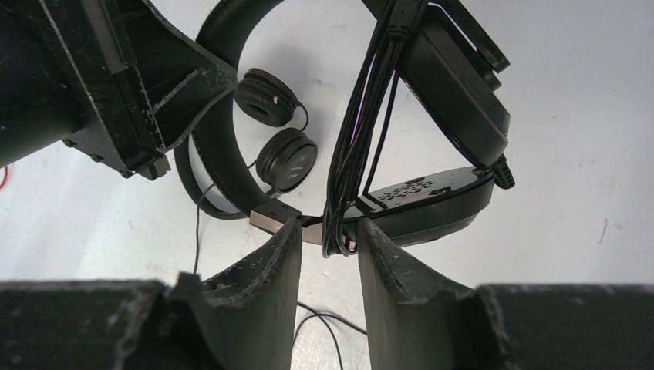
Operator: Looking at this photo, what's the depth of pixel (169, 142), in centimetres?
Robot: 17 centimetres.
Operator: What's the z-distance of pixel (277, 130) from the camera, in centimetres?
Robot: 40 centimetres.
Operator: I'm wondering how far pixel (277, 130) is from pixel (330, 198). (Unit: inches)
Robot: 10 inches.
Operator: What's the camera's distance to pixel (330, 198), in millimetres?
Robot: 171 millimetres.
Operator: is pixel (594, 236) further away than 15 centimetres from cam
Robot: Yes.
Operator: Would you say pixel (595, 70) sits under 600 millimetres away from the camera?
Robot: Yes.
